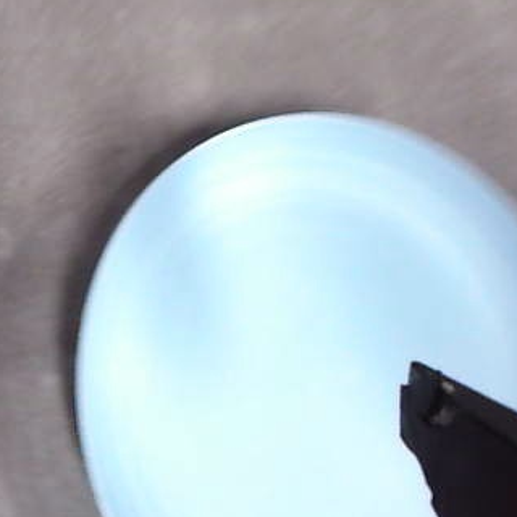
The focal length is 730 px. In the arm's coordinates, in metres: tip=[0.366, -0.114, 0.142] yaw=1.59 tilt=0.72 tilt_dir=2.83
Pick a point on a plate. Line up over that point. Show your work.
Plate: at (319, 249)
Going straight down, the gripper lands at: (59, 433)
Offset right in the picture ≈ 0.099 m
Offset up in the picture ≈ 0.070 m
Picture right, in the arm's axes = (cos(yaw), sin(yaw)) = (cos(1.59), sin(1.59)) = (-0.019, 1.000)
Picture up, in the arm's axes = (-sin(yaw), cos(yaw)) = (-1.000, -0.019)
Move = offset right × picture right + offset up × picture up = 0.099 × (-0.019, 1.000) + 0.070 × (-1.000, -0.019) = (-0.072, 0.098) m
Target = tip + move = (0.366, -0.114) + (-0.072, 0.098) = (0.294, -0.016) m
Distance to move = √((-0.072)² + 0.098²) = 0.122 m
Lined up before moving (within 0.02 m)? 0.122 ≥ 0.02, so no
